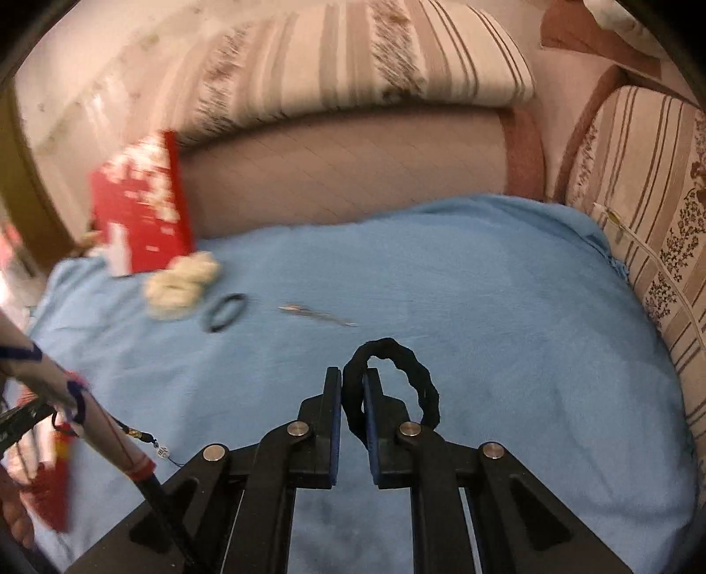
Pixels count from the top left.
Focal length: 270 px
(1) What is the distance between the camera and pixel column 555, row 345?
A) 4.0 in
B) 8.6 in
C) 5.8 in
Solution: B) 8.6 in
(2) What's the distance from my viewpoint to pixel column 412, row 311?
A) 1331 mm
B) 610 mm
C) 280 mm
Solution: C) 280 mm
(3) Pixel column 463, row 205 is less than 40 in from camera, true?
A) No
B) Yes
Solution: B) Yes
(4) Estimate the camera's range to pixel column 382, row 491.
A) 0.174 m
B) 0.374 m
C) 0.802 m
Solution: A) 0.174 m
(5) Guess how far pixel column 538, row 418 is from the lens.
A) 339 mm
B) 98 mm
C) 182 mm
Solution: C) 182 mm
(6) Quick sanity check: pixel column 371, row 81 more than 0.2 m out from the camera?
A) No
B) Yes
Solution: B) Yes
